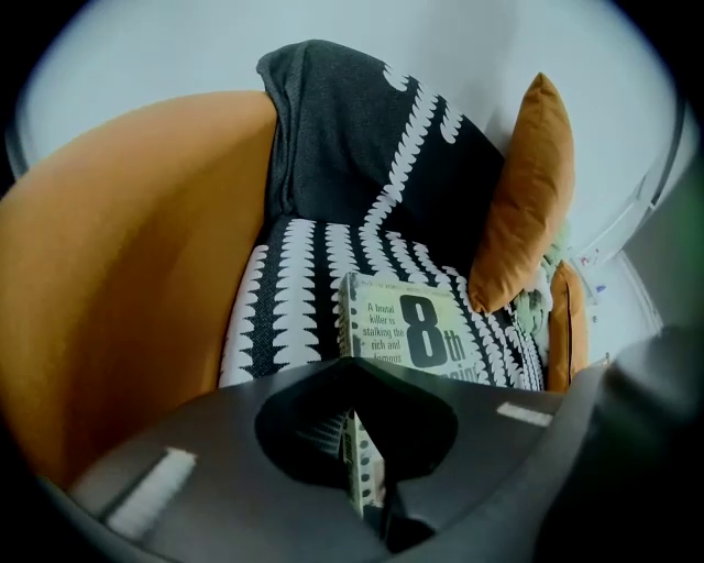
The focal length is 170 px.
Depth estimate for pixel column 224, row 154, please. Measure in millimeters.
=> I'd say 85 mm.
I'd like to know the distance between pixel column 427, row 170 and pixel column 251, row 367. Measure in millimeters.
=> I get 385 mm.
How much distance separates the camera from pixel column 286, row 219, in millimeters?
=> About 257 mm.
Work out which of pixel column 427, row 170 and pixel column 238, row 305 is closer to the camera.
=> Pixel column 238, row 305 is closest.
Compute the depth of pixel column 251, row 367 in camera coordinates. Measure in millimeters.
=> Roughly 128 mm from the viewpoint.
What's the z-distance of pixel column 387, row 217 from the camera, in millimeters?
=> Around 331 mm.
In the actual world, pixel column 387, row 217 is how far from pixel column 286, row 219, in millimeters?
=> ~201 mm
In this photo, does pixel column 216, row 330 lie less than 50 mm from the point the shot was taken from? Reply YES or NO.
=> NO.
